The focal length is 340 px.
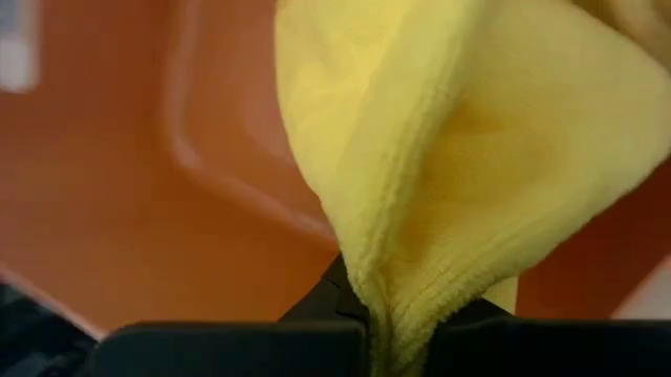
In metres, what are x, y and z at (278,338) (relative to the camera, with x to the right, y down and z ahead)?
(-0.006, 0.015, 0.035)

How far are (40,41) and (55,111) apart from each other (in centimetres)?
3.4

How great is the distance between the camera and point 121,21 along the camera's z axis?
0.18m

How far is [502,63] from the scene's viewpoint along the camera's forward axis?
10.5 cm

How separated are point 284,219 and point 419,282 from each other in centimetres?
17.0

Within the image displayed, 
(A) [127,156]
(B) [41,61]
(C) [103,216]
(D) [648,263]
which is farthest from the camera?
(A) [127,156]

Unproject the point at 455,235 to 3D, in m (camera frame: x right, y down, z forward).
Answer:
(0.027, 0.010, 0.079)

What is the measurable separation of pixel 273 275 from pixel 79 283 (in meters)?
0.10

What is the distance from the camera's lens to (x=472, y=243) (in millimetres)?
76

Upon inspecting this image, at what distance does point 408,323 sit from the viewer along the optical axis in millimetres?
64

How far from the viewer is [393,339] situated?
68 millimetres

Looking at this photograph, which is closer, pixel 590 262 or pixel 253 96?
pixel 590 262

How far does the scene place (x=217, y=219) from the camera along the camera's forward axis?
0.737ft

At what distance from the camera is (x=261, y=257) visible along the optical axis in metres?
0.22

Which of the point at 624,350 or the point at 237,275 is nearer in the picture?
the point at 624,350

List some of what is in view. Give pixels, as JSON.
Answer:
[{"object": "cloth", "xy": [460, 157]}]

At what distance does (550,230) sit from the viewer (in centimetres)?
8.0

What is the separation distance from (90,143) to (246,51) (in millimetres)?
104
